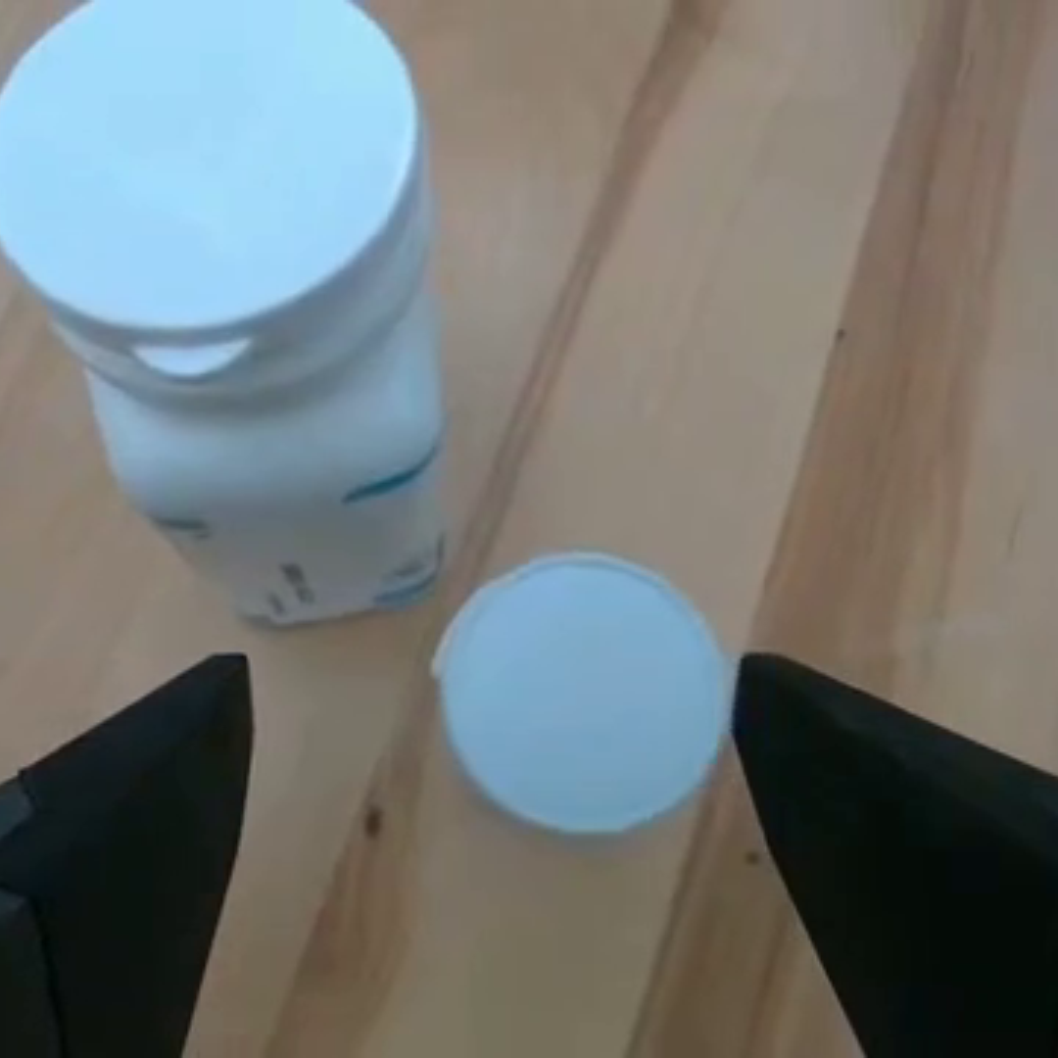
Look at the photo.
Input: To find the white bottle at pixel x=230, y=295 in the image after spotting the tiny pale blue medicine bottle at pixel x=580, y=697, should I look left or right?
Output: left
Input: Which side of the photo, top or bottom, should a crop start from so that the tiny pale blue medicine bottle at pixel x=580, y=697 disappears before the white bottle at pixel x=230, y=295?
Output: bottom
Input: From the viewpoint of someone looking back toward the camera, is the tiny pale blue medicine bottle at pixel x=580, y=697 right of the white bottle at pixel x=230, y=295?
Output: no
